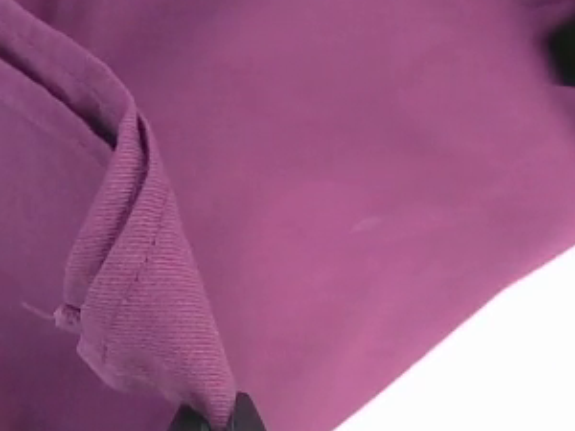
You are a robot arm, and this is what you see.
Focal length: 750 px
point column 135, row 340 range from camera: 0.14 m
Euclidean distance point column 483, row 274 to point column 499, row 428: 0.10 m
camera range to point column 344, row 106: 0.31 m
